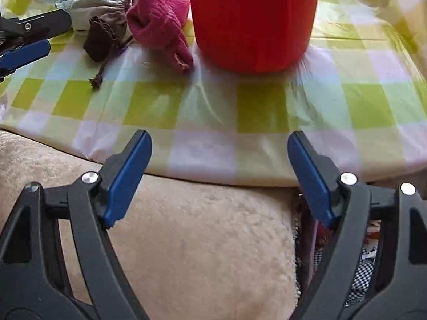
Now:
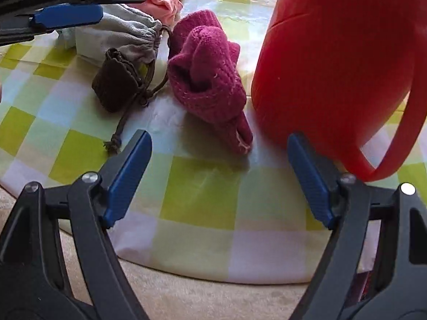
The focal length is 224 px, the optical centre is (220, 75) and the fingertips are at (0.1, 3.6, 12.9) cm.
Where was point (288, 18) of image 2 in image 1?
out of view
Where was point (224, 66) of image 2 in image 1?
[157, 6]
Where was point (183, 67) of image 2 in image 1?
[134, 14]
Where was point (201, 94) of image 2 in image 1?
[145, 27]
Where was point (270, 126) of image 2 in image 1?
[209, 52]
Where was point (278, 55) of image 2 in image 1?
out of view
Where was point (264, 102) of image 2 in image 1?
[200, 33]
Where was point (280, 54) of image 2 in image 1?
out of view
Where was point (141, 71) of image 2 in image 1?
[117, 30]
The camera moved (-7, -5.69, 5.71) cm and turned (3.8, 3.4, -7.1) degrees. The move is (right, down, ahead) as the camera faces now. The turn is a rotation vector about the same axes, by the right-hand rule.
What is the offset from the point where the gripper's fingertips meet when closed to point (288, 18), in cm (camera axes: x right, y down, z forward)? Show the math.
Match in image 1: out of view, so can't triangulate
Estimated depth ≈ 14.6 cm
Right of the camera ≈ 4.7 cm
Down from the camera ≈ -3.9 cm
Offset = (right, down, depth) − fingertips = (4.7, -3.9, 14.6) − (0.1, 3.6, 12.9) = (4.6, -7.5, 1.7) cm
Would the fingertips close on that exact spot? no
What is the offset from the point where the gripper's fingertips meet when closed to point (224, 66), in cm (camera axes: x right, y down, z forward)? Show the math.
Match in image 1: (157, 6)
Lens distortion: small
Corrected for the turn = (157, 6) rotated by (-3.8, -3.4, 7.1) degrees = (152, 13)
Parallax in x = 152 − 224 = -72 px
Pixels from centre = 152 − 220 = -68 px
Depth = (focal length × move right − pixels from centre × move ahead) / parallax = (224 × (-7) − (-68) × 5.71) / (-72) = (-1568 − (-388.28)) / (-72) = -1179.72 / (-72) = 16.4 cm
Right of the camera = (x − centre x) × depth / focal length = (224 − 220) × 16.4 / 224 = 0.3 cm
Down from the camera = (y − centre y) × depth / focal length = (66 − 75) × 16.4 / 224 = -0.7 cm
Offset = (right, down, depth) − fingertips = (0.3, -0.7, 16.4) − (0.1, 3.6, 12.9) = (0.2, -4.3, 3.5) cm
Would the fingertips close on that exact spot? no
